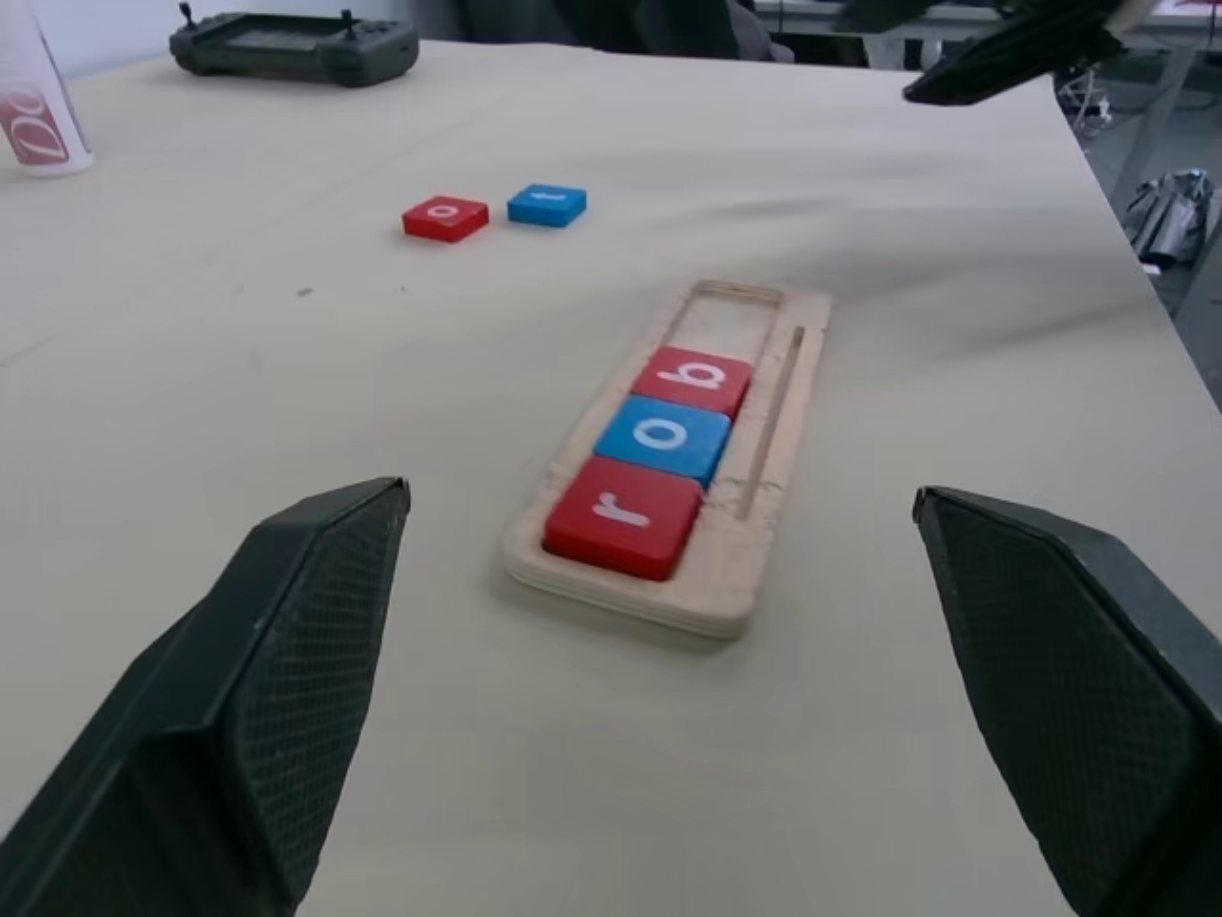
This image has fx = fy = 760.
Q: Would the gripper, opening to 20 mm, be wide enough for the red block seen at (625, 516)? Reply YES or NO.
A: NO
Q: Where the red block seen at (625, 516) currently is, that's where the blue block seen at (655, 434) should go; what's the move in the camera's left/right, up/down and forward/back directions? In mm, please.
A: Left: 9 mm, then down: 22 mm, then back: 30 mm
